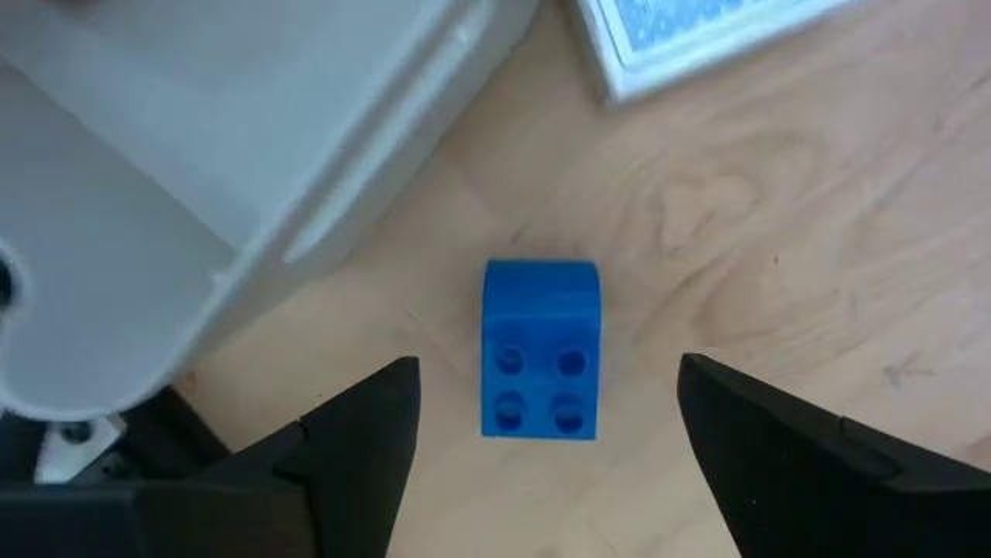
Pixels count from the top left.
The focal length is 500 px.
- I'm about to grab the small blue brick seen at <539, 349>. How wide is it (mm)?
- Approximately 31mm.
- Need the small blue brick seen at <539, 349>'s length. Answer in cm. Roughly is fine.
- Approximately 5cm.
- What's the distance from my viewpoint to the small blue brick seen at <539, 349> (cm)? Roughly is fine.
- Approximately 13cm.
